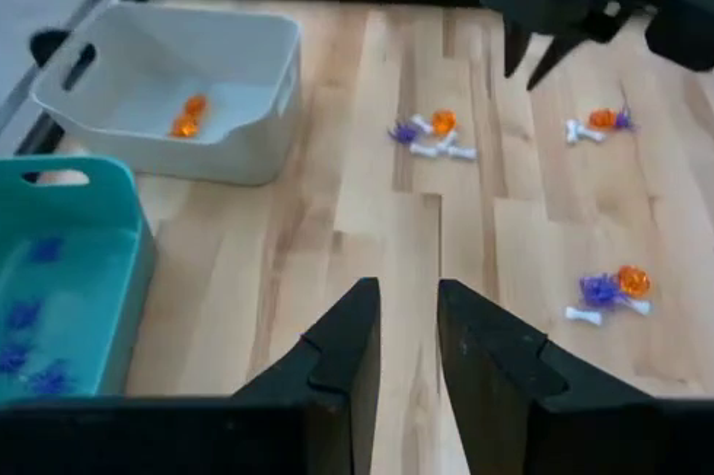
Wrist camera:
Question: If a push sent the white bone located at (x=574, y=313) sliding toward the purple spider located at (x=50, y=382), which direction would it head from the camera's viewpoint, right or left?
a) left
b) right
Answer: a) left

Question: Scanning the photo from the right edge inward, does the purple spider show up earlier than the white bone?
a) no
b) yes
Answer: a) no

